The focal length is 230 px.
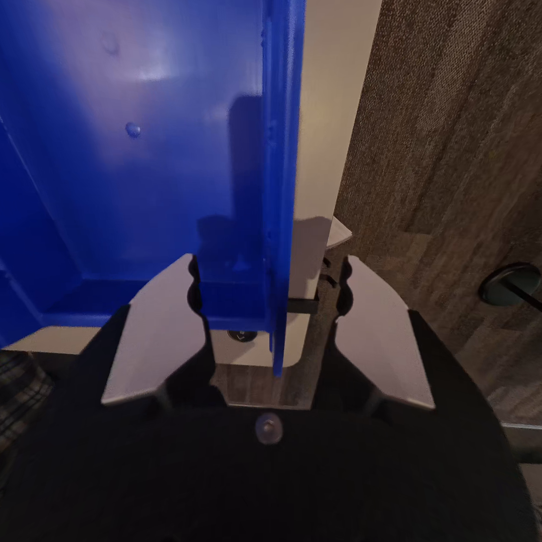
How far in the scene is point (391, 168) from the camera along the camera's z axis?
2.763ft

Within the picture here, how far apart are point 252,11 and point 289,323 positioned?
0.25 meters

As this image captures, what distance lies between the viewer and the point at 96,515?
38 mm

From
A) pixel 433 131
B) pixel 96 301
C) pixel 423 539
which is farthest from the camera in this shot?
pixel 433 131

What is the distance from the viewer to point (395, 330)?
0.257 feet

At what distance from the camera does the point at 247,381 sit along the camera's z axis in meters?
1.62

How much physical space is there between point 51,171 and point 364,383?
25.1 centimetres

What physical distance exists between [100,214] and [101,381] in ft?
0.60

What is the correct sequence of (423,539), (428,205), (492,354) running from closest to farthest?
(423,539), (428,205), (492,354)

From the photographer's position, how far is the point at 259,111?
6.05 inches

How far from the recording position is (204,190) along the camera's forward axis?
0.18 meters

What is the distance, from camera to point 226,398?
1.75 metres

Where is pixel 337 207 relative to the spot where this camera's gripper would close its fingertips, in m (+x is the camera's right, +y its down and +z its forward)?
(0.272, -0.248, 0.782)

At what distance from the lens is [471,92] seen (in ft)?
2.36

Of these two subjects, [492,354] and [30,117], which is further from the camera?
[492,354]

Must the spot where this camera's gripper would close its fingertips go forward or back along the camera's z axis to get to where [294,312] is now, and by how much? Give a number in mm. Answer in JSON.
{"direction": "forward", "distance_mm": 104}

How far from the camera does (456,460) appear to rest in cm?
4.8

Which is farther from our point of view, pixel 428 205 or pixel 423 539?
pixel 428 205

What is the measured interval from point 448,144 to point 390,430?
1.07 meters

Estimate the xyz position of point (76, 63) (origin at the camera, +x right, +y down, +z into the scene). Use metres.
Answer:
(-0.122, -0.130, 0.142)

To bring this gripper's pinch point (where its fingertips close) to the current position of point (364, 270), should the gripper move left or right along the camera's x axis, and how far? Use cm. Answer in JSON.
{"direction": "right", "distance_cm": 4.5}

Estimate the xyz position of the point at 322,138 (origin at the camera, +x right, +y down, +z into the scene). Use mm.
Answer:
(37, -95, 162)

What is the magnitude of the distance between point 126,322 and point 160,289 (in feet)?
0.06

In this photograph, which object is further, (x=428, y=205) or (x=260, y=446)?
(x=428, y=205)

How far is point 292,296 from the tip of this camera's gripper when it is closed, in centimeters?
10.7

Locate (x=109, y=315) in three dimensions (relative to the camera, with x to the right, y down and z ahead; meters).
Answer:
(-0.138, 0.038, 0.194)

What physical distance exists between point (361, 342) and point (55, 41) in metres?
0.24
